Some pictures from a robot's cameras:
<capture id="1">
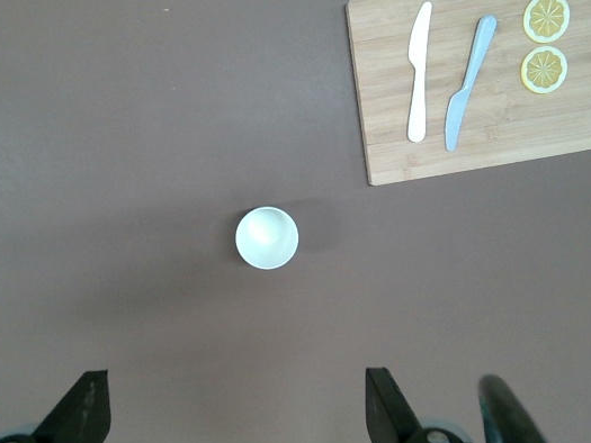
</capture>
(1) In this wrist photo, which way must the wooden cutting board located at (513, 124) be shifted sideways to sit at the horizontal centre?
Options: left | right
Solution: left
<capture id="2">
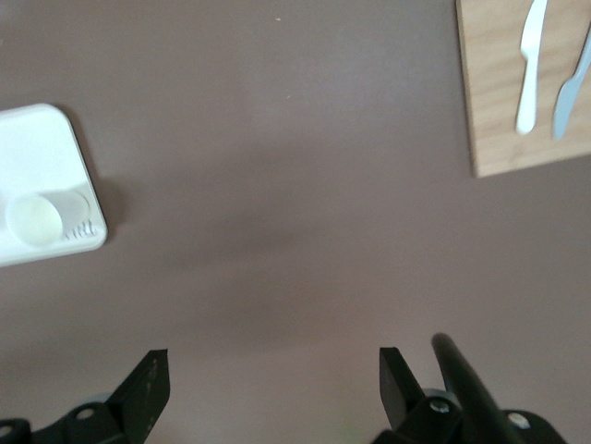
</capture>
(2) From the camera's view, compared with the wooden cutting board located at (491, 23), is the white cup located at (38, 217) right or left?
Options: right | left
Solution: left
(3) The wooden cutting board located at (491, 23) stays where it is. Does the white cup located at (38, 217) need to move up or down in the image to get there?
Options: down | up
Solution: up
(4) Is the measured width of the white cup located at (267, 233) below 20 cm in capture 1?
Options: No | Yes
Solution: Yes
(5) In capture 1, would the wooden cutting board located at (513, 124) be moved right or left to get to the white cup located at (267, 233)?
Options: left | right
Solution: left
